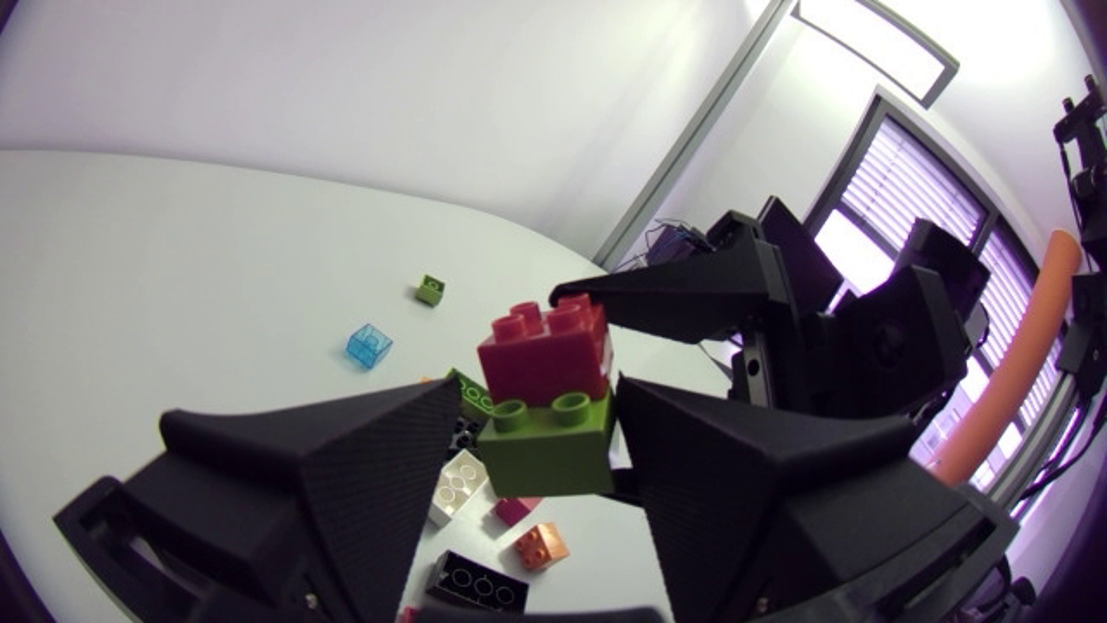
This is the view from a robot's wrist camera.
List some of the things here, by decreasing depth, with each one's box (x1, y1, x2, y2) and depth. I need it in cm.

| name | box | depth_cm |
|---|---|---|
| translucent blue toy brick | [346, 324, 393, 369] | 33.6 |
| black toy brick | [446, 414, 484, 460] | 31.7 |
| white toy brick | [429, 450, 488, 528] | 27.3 |
| orange toy brick | [514, 523, 569, 571] | 24.2 |
| black toy brick | [427, 550, 529, 613] | 20.0 |

